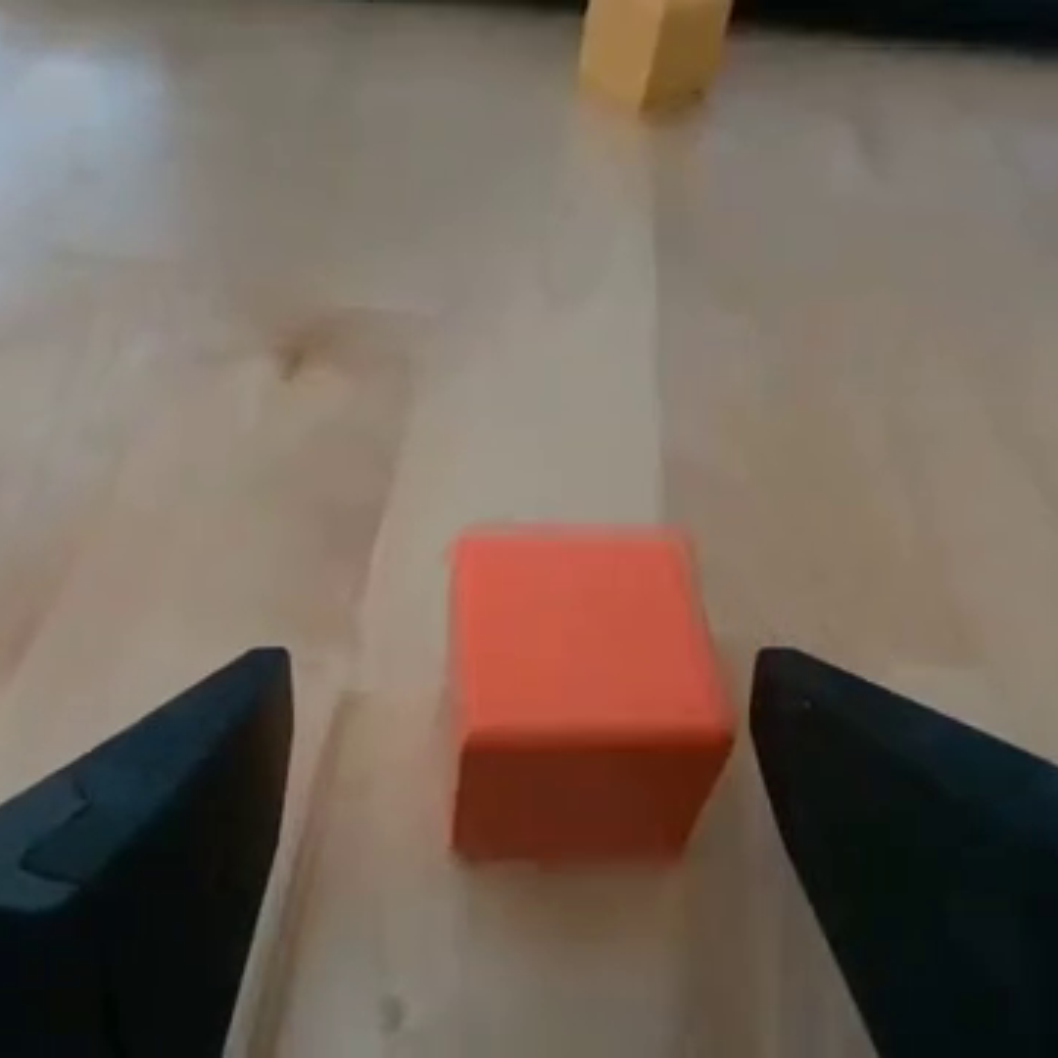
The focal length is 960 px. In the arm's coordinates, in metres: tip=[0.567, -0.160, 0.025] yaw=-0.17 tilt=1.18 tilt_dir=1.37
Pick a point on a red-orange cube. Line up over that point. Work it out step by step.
Red-orange cube: at (583, 695)
Spot straight below the gripper: (516, 704)
Error right in the image ≈ 0.005 m
Error up in the image ≈ -0.009 m
Image right, in the arm's axes = (cos(yaw), sin(yaw)) = (cos(-0.17), sin(-0.17)) = (0.986, -0.169)
Image up, in the arm's axes = (-sin(yaw), cos(yaw)) = (0.169, 0.986)
Move = error right × image right + error up × image up = 0.005 × (0.986, -0.169) + (-0.009) × (0.169, 0.986) = (0.003, -0.010) m
New position = tip + move = (0.567, -0.160) + (0.003, -0.010) = (0.570, -0.170) m
Distance to move = √(0.003² + (-0.010)²) = 0.010 m
Lined up already (within 0.02 m)? 0.010 < 0.02, so yes
